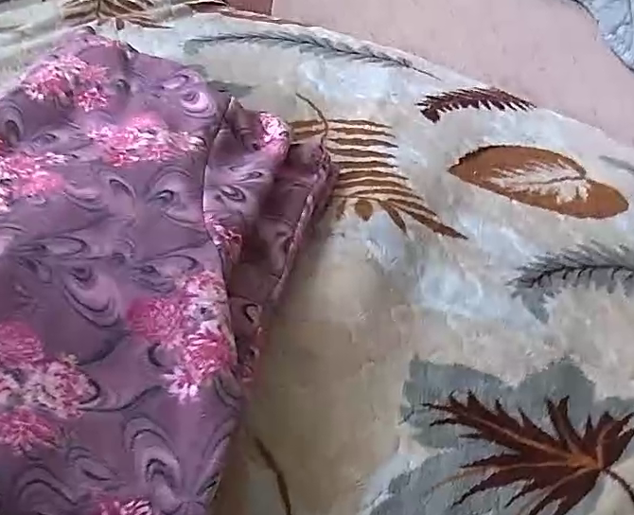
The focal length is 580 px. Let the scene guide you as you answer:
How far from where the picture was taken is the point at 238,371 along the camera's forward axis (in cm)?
20.0

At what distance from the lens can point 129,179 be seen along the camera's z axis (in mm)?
266

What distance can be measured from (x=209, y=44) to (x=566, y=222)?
0.34 meters

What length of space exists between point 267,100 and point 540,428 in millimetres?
300

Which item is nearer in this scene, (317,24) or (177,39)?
(177,39)

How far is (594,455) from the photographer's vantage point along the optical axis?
0.654 ft

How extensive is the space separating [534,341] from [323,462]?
0.12m

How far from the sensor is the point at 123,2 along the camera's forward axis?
561 mm

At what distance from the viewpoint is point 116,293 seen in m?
0.21

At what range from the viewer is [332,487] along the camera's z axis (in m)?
0.18

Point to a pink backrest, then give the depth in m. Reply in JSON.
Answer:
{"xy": [508, 29], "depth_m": 0.593}

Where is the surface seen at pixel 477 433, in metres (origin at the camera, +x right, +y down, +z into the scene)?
(0.059, 0.064, 0.202)

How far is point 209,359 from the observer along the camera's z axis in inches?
7.71

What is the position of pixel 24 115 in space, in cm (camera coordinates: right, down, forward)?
(-16.0, -8.8, 29.0)

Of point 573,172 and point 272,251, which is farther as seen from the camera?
point 573,172

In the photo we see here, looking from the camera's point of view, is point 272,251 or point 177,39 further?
point 177,39

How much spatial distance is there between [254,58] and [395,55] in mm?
171

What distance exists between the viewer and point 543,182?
41.0 centimetres
